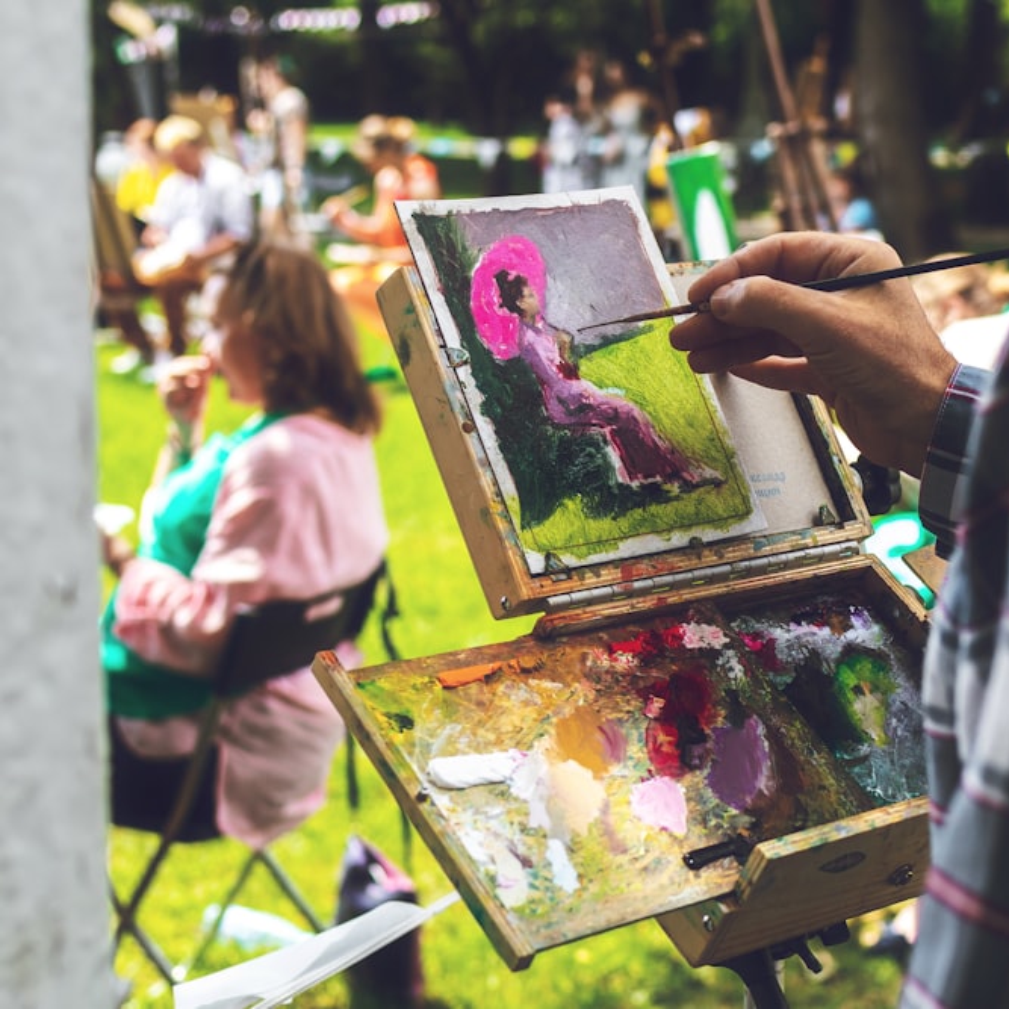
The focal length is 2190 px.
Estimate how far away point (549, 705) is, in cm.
114.8
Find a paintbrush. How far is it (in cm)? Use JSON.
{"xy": [847, 283], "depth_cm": 111.4}
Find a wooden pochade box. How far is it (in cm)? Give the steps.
Location: (660, 698)
Opposite edges: (381, 304), (890, 903)
Apparent size = √((890 - 381)² + (903 - 304)²) = 786 px
Actual size ≈ 41.4 cm
Depth = focal length × actual size / apparent size = 2190 × 41.4 / 786 = 115.4 cm
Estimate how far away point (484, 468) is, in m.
1.170
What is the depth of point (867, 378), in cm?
113.5
